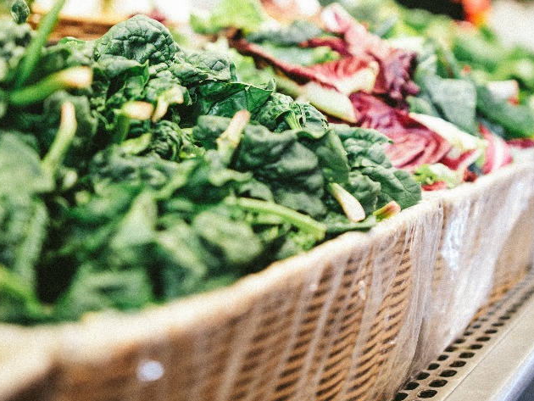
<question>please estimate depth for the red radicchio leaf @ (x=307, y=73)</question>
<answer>0.820 metres</answer>
